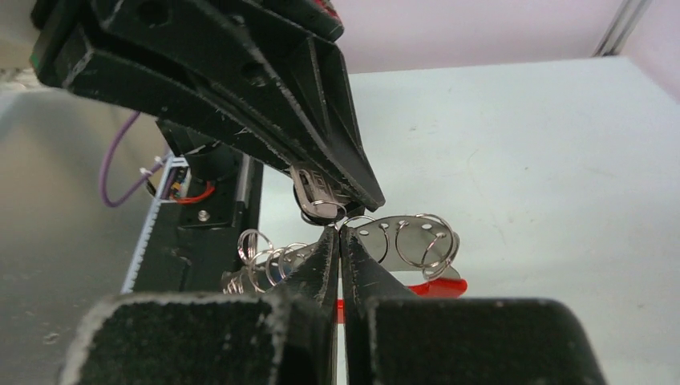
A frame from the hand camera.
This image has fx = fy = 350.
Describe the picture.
Black gripper jaws meet at a perforated silver metal piece with thin wire rings, with another black mechanical part above, something red behind, and a white surface in the background.
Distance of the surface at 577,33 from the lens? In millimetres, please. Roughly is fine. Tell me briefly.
About 694 mm from the camera.
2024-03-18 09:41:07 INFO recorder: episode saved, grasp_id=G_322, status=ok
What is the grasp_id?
G_322
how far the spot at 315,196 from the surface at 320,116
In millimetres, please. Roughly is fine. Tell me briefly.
They're about 33 mm apart.
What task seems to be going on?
The gripper seems to be handling a perforated metal piece with wire rings, near another black robot gripper.
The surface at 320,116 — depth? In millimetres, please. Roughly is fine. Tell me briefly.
Depth: 142 mm.
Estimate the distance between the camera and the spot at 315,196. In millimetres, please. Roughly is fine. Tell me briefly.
The camera is 143 mm from the spot at 315,196.
